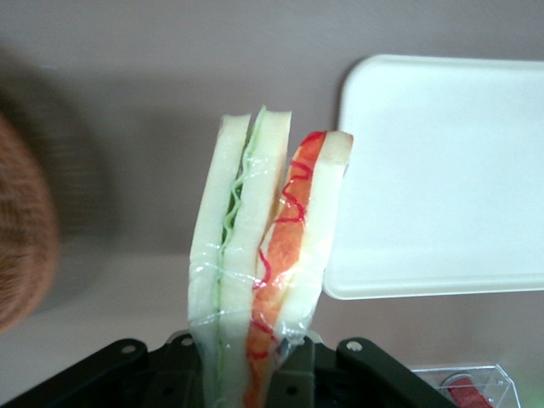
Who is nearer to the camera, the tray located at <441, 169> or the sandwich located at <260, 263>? The sandwich.
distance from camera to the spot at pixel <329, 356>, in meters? 0.114 m.
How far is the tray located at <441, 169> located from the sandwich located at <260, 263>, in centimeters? 30.8 cm.
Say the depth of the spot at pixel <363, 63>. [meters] 0.294 m.
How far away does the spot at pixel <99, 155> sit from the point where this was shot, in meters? 0.303 m.
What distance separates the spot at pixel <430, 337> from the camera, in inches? 18.1 in.
